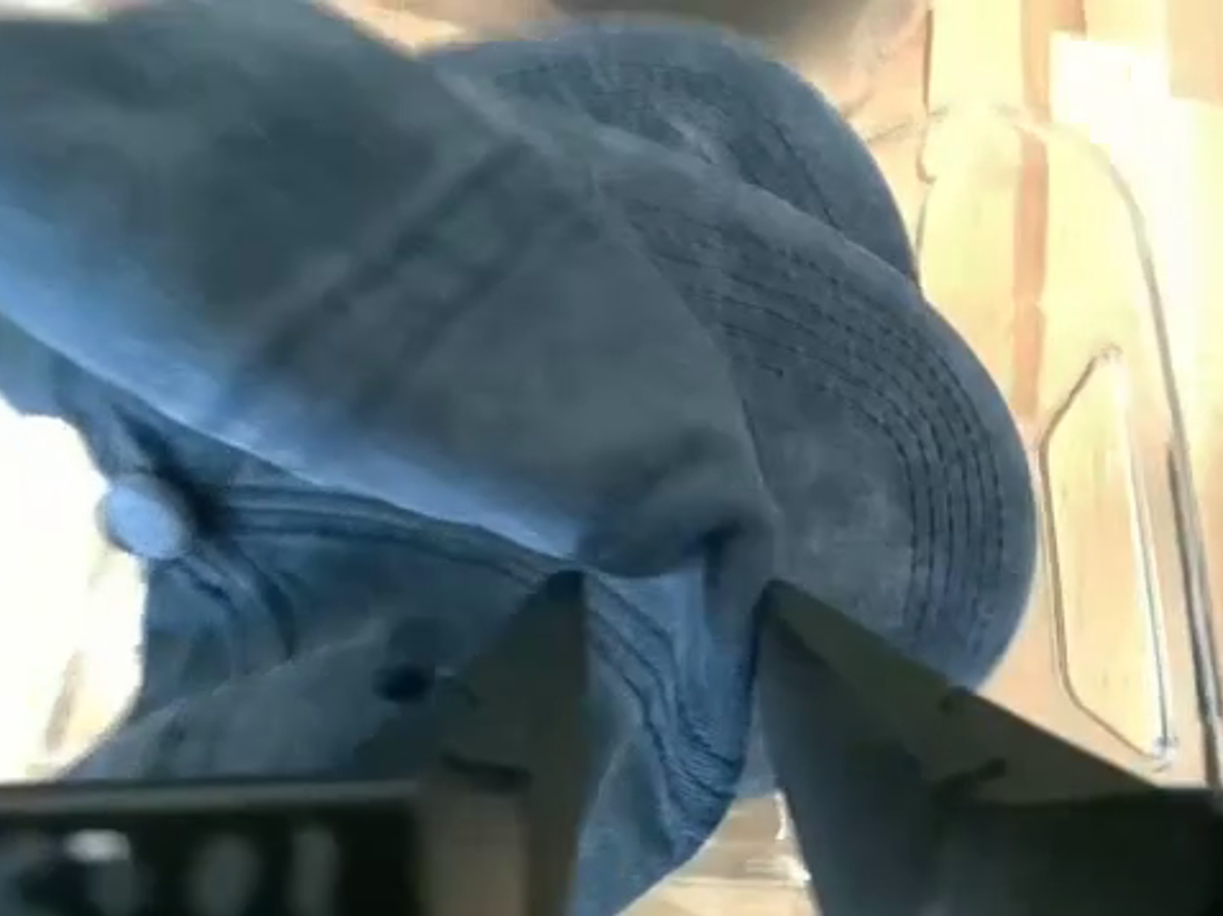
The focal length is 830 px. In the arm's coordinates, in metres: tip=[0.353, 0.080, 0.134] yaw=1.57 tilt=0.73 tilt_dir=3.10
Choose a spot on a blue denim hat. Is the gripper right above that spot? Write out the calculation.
Blue denim hat: pixel (464, 318)
Where the gripper would land: (682, 612)
Gap right in the picture: about -0.028 m
Gap up in the picture: about 0.033 m
Picture right, in the arm's axes = (cos(yaw), sin(yaw)) = (cos(1.57), sin(1.57)) = (0.001, 1.000)
Picture up, in the arm's axes = (-sin(yaw), cos(yaw)) = (-1.000, 0.001)
Move = gap right * picture right + gap up * picture up = -0.028 * (0.001, 1.000) + 0.033 * (-1.000, 0.001) = (-0.033, -0.028) m
New position = tip + move = (0.353, 0.080) + (-0.033, -0.028) = (0.320, 0.052) m
Distance to move = sqrt((-0.033)^2 + (-0.028)^2) = 0.043 m
Lined up (within 0.02 m)? 0.043 >= 0.02, so no
